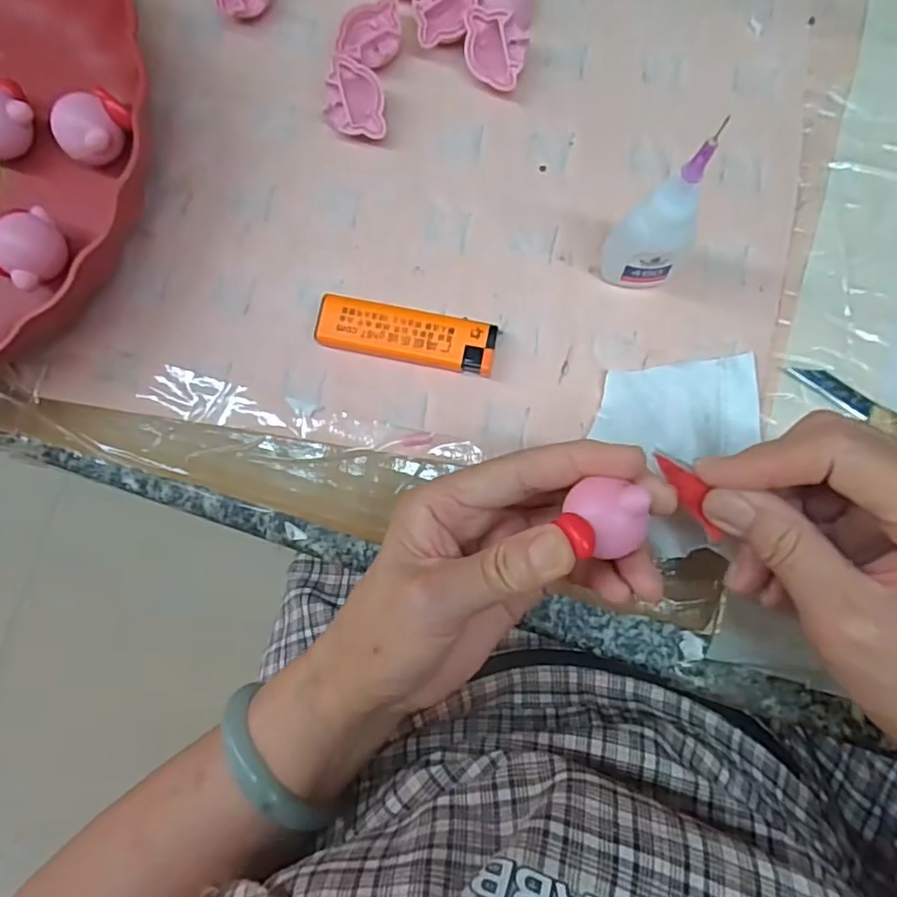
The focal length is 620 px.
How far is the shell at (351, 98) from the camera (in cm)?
29.4
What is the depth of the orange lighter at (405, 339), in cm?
28.2
